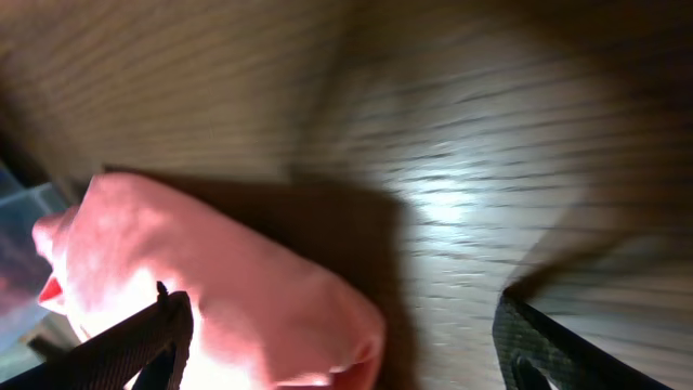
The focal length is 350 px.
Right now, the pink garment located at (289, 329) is 2 cm from the gripper tips.
